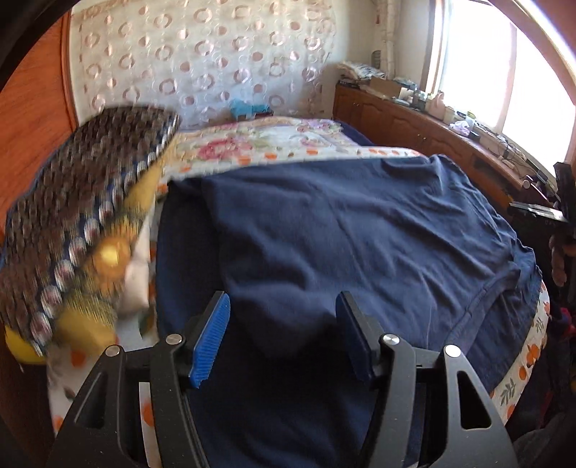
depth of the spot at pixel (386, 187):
27.1 cm
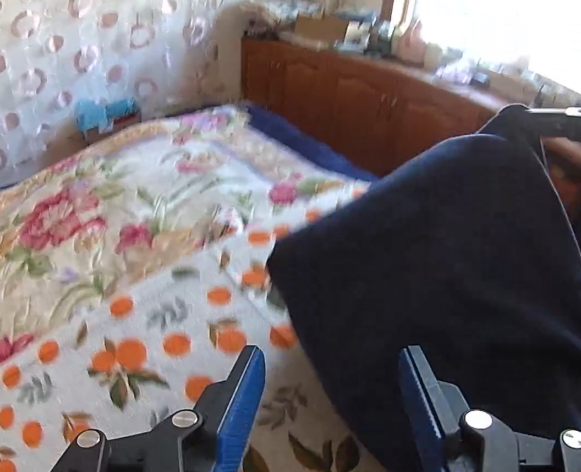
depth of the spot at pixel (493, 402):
12.9 cm
